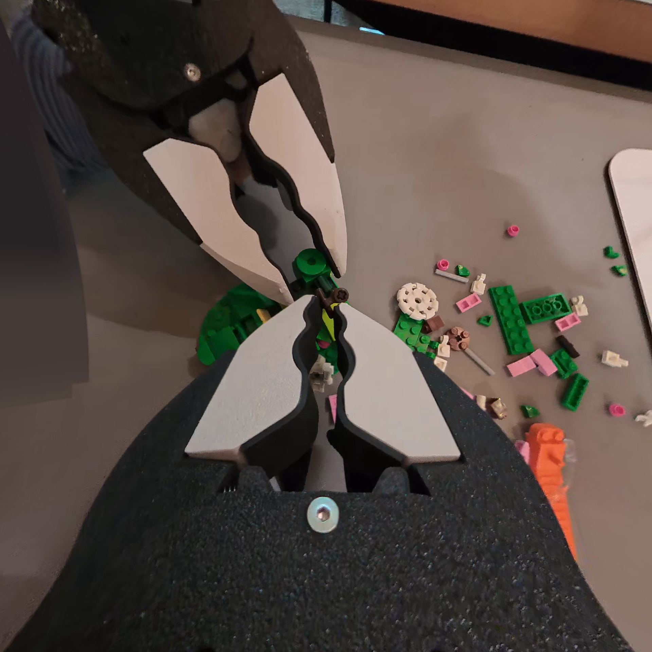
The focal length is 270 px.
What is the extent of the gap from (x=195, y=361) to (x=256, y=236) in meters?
0.091

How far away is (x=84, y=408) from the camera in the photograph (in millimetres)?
160

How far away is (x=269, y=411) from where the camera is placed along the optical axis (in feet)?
0.239

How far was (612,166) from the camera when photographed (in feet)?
0.743

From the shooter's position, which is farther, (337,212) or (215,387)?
(337,212)

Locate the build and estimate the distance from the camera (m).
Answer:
[310, 263], 0.147 m

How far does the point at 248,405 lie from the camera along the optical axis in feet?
0.244

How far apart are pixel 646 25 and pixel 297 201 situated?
34.1 cm

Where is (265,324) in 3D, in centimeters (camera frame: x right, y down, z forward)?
(-2.4, -0.1, 10.7)

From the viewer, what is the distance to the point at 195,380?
0.269 feet

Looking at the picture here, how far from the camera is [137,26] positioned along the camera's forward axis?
100 millimetres

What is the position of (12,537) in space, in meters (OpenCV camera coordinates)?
(-0.163, 0.110, 0.142)

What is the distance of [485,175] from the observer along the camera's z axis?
222 millimetres

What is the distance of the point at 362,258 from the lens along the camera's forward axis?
7.74 inches

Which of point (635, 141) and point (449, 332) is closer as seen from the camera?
point (449, 332)

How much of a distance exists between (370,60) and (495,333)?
0.863 feet

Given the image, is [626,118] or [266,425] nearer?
[266,425]

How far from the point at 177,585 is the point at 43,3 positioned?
0.175 m
